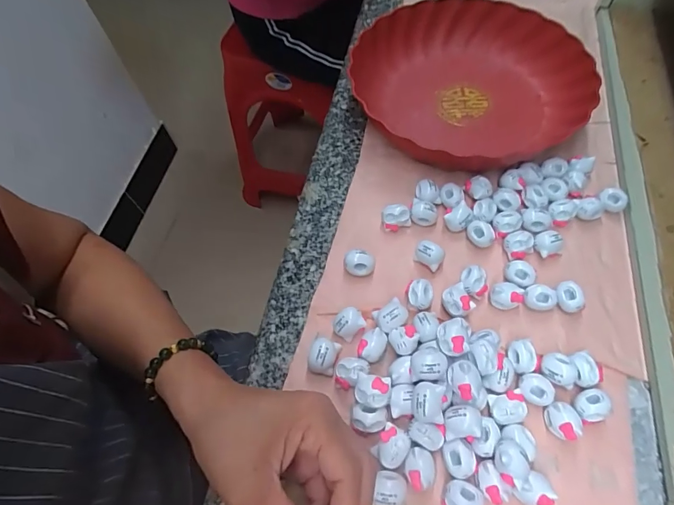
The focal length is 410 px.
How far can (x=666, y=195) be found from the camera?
0.36 meters

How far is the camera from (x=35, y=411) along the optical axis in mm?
222

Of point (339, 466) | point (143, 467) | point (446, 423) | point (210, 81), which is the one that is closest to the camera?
point (339, 466)

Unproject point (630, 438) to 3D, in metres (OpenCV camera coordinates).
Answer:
(0.210, 0.134, 0.280)

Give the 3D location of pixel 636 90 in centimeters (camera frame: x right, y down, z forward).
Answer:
(33.6, -18.2, 43.9)

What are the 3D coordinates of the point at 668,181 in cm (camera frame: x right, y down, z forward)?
(31.7, -6.8, 37.1)

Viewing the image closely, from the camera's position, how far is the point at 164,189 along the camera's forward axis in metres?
1.46

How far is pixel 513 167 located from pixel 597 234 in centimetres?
9.8

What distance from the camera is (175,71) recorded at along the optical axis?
1.18m

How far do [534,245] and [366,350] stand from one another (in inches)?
6.73

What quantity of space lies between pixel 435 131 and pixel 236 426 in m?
0.35

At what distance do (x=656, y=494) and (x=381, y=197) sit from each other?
0.32 metres

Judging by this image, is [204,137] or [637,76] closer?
[637,76]

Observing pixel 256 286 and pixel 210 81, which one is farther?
pixel 256 286

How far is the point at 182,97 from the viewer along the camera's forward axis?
124.8 centimetres

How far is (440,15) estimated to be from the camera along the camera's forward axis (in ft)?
1.60

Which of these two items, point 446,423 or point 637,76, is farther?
point 637,76

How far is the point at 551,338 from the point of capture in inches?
12.59

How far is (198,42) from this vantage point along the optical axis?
3.332 feet

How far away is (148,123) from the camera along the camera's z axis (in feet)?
4.45

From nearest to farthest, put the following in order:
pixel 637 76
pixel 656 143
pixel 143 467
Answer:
pixel 143 467 < pixel 656 143 < pixel 637 76

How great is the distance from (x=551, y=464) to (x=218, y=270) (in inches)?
53.37

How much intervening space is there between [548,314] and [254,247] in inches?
46.68
